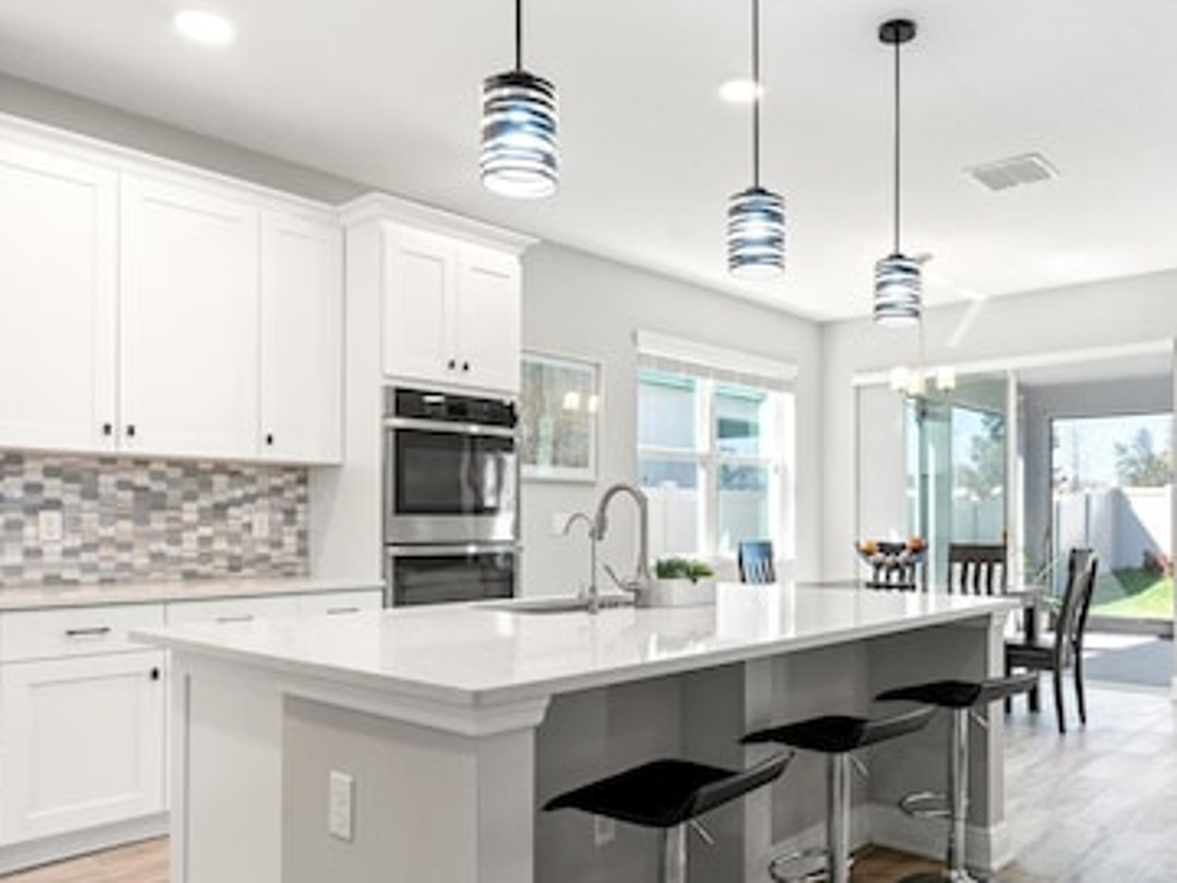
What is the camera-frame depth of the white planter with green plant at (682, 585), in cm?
291.9
